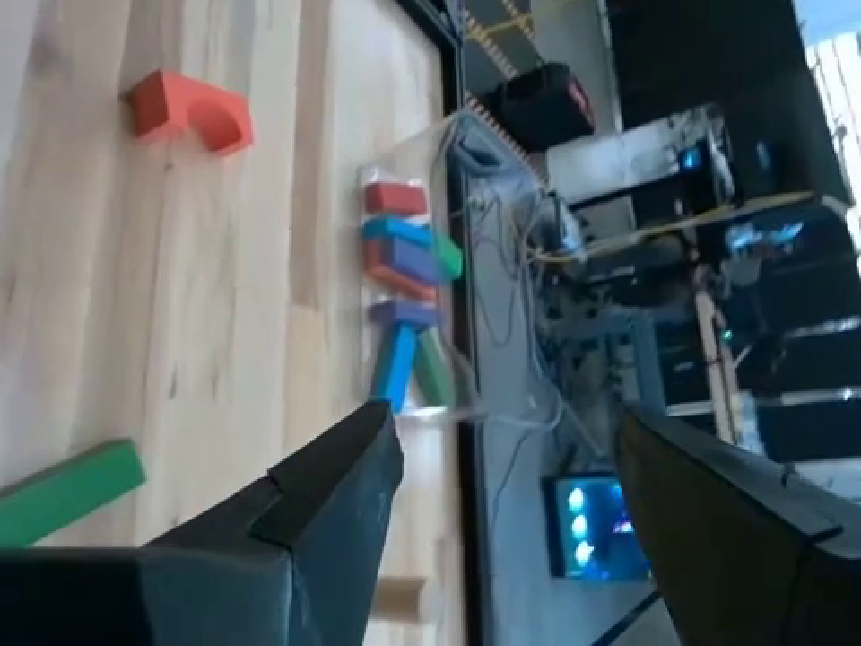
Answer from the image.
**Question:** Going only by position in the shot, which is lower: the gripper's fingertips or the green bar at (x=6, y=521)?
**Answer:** the green bar at (x=6, y=521)

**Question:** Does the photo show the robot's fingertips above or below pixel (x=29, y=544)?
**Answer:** above

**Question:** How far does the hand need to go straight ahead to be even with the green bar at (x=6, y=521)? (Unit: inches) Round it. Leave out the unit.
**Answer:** 4

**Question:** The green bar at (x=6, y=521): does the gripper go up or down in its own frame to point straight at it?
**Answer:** down

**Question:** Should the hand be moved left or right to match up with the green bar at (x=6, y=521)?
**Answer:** left

